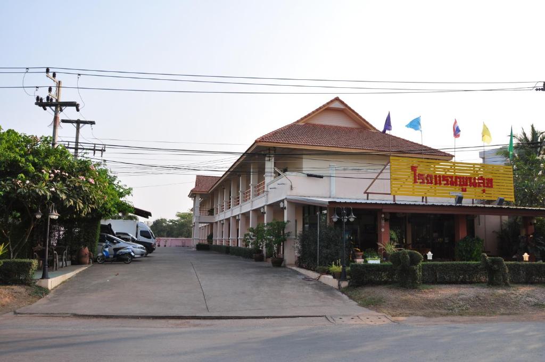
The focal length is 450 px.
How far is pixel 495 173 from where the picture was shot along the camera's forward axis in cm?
2294

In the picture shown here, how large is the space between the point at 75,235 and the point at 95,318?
13.0 meters

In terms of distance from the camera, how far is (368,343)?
8109mm

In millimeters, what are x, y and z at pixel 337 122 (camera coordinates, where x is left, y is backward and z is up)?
(-4162, -28891, 3751)

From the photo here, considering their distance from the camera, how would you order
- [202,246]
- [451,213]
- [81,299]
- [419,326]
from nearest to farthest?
[419,326] < [81,299] < [451,213] < [202,246]

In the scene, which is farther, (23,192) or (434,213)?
(434,213)

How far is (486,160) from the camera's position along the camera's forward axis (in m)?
50.2

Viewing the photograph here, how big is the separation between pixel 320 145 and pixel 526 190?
14.4m

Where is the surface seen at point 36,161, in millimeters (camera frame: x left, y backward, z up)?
(8632, -16453, 732)

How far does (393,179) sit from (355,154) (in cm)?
412

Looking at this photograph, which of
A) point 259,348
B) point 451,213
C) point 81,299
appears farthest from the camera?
point 451,213

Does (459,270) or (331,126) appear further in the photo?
(331,126)

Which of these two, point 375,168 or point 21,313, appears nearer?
point 21,313

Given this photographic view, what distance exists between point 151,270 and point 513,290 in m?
14.3

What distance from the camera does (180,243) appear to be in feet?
235

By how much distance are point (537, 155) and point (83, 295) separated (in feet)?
103

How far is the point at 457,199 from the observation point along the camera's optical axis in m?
21.7

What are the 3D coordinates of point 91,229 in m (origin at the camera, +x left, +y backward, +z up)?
(9.31, -23.12, -2.48)

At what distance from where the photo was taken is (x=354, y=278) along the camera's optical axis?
1484 centimetres

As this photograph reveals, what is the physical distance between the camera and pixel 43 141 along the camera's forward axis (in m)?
17.6

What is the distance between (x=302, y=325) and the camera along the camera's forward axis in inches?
415

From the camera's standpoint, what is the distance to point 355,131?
28516mm

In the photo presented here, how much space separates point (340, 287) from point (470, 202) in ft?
43.3
